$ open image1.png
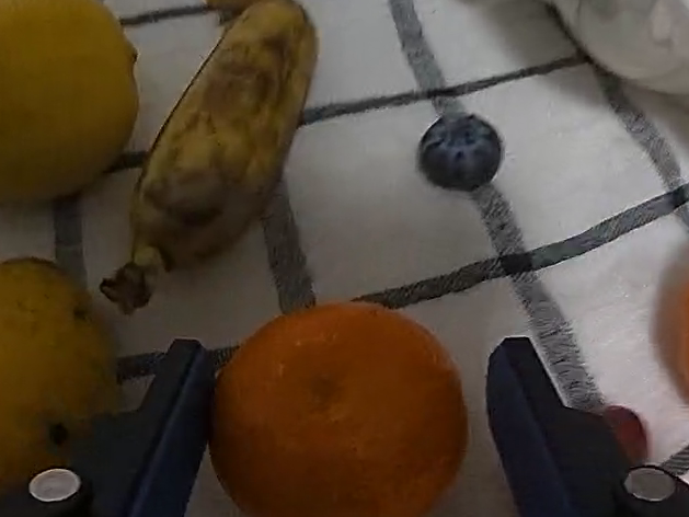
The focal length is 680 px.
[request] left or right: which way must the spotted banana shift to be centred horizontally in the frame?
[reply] right
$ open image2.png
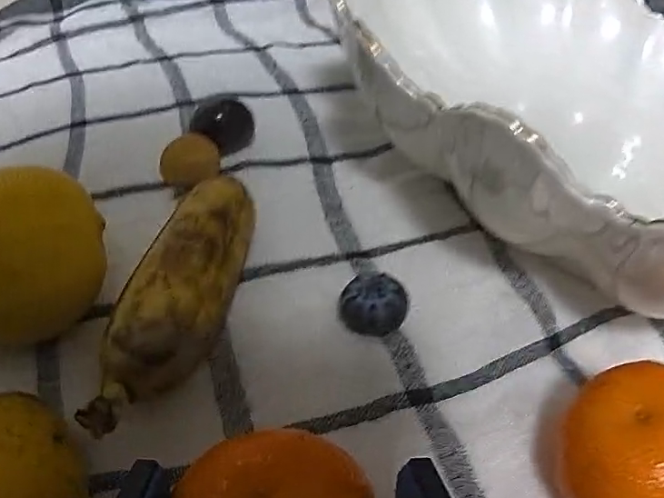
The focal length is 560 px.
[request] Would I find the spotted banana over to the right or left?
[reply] left
